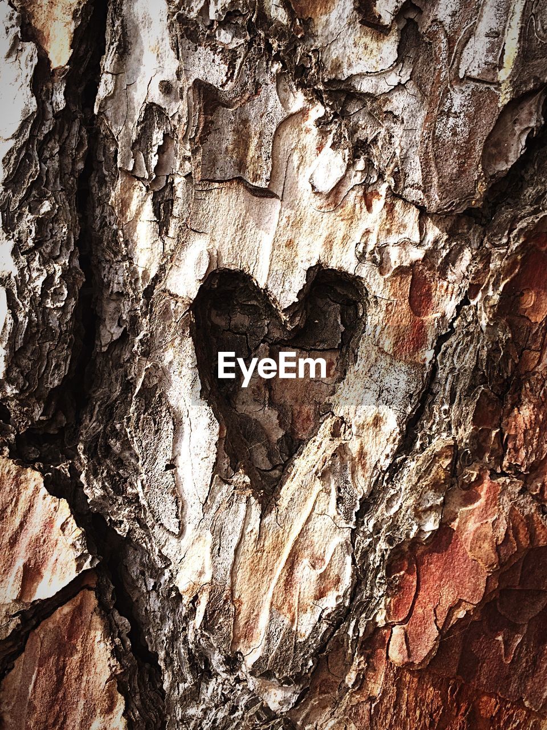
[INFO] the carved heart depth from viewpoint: 0.385 metres.
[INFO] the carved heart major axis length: 0.100 metres.
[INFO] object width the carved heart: 0.068 metres.
